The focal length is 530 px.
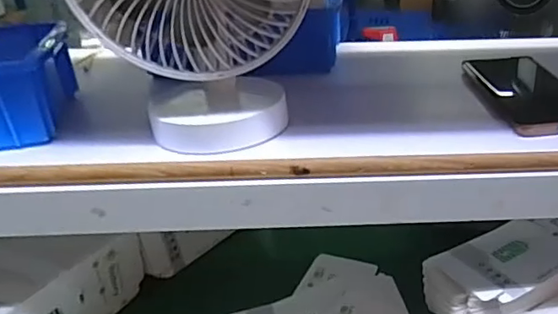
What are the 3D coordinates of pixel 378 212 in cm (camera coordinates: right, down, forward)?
(7.4, 4.0, 37.8)

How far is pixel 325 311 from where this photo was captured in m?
0.525

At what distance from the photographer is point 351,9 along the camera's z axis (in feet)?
8.892

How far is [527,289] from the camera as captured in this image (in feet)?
1.368

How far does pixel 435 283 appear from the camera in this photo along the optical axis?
491mm

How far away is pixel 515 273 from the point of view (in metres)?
0.440

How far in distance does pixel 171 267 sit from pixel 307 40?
30.8 centimetres

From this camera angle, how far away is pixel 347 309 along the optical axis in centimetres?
52.2

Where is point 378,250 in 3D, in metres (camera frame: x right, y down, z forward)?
(0.113, 0.104, 0.580)

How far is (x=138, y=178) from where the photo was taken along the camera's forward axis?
1.315 feet

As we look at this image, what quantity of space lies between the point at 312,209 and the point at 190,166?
90 mm

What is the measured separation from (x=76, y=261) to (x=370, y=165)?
313mm

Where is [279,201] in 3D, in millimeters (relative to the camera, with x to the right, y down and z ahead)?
(3, 32, 389)

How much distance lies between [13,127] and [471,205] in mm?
331

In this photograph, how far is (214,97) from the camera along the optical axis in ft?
1.491

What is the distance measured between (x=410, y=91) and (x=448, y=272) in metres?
0.186

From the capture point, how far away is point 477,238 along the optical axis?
1.645ft
